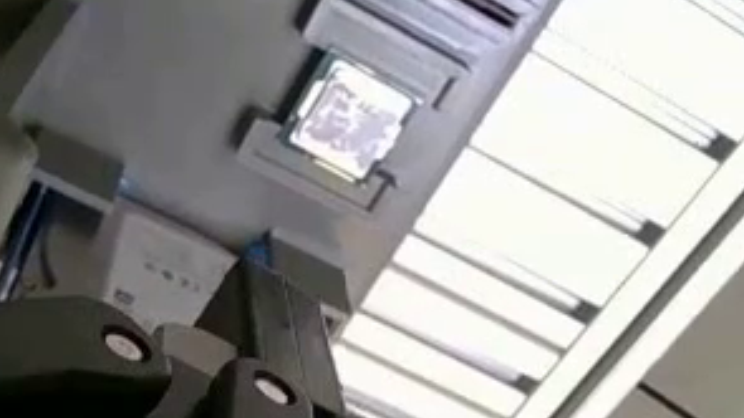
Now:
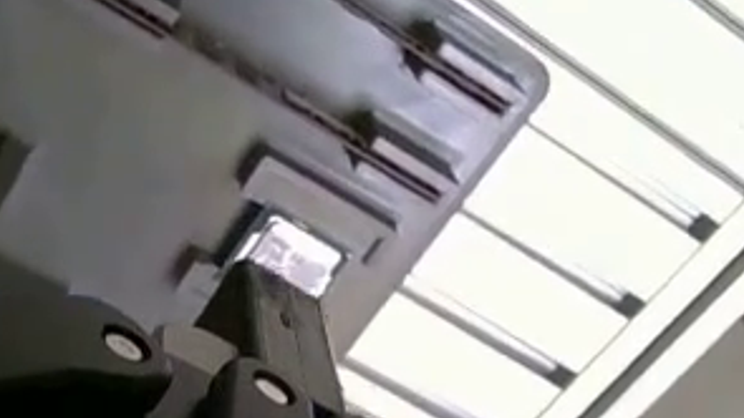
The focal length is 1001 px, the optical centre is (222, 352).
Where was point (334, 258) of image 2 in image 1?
[403, 104]
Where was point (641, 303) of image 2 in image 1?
[733, 143]
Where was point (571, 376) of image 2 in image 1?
[659, 232]
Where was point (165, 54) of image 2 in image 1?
out of view
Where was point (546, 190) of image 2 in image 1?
[626, 17]
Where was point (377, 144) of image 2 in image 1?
out of view
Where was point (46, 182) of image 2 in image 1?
[95, 43]
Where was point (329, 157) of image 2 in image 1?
out of view
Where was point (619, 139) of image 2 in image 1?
out of view
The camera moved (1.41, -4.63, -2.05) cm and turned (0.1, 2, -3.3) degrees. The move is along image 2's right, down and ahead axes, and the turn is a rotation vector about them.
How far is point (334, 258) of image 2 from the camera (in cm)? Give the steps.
Match in image 1: (403, 104)
Lens distortion: small
Without the rotation = (403, 104) rotated by (-0.1, -2, 3.3) degrees = (381, 117)
Parallax in y = 117 - 258 = -141 px
Pixels from centre = 117 - 352 = -235 px
Depth = (focal length · move down - pixels from centre · move ahead) / parallax = (1001 · (-4.63) - (-235) · (-2.05)) / (-141) = (-4634.63 - 481.75) / (-141) = -5116.38 / (-141) = 36.3 cm
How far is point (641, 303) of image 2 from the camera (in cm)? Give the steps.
Match in image 1: (733, 143)
Lens distortion: small
Without the rotation = (733, 143) rotated by (-0.1, -2, 3.3) degrees = (700, 177)
Parallax in y = 177 - 303 = -126 px
Pixels from centre = 177 - 352 = -175 px
Depth = (focal length · move down - pixels from centre · move ahead) / parallax = (1001 · (-4.63) - (-175) · (-2.05)) / (-126) = (-4634.63 - 358.75) / (-126) = -4993.38 / (-126) = 39.6 cm
